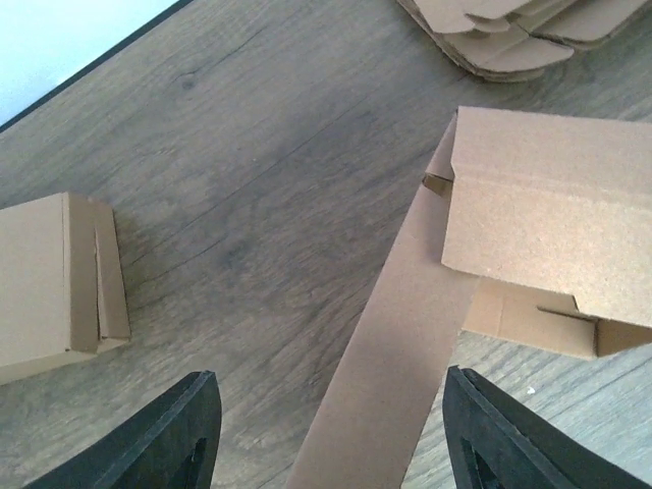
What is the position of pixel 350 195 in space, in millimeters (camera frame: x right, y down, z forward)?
(18, -46, 350)

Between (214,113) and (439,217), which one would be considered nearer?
(439,217)

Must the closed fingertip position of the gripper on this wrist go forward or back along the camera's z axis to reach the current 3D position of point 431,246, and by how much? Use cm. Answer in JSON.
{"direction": "forward", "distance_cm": 2.9}

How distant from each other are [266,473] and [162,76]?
396 mm

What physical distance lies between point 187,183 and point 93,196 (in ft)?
0.348

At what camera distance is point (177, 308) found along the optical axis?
357mm

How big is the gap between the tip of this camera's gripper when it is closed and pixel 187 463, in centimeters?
3.4

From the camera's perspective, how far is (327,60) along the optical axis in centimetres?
38.6

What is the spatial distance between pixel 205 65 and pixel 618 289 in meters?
0.421

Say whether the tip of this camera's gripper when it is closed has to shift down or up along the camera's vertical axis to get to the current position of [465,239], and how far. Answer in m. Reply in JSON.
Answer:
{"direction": "up", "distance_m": 0.037}

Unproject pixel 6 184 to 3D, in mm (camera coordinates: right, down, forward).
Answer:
(-351, -69, 428)

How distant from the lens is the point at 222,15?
42.4cm

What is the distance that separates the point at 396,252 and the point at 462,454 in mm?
59

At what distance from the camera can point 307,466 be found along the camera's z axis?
0.107 m

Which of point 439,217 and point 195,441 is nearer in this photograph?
point 195,441

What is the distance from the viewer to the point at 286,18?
15.99 inches

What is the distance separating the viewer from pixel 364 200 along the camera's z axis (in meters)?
0.347

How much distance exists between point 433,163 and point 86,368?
0.372m

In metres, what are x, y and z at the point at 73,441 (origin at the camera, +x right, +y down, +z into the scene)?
(-0.226, 0.171, 0.348)

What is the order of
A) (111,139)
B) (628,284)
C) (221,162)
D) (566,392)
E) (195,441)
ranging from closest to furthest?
(195,441)
(628,284)
(566,392)
(221,162)
(111,139)

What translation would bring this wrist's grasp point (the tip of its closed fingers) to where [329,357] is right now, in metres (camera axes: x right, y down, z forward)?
(-0.001, 0.053, 0.227)

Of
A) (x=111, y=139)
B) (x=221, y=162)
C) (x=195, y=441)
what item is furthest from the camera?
(x=111, y=139)

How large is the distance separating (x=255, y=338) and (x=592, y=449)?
26.2cm

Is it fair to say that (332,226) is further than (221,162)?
No

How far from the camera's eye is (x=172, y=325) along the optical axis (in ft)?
1.163

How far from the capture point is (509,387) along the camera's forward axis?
29.2 cm

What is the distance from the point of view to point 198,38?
42.3 cm
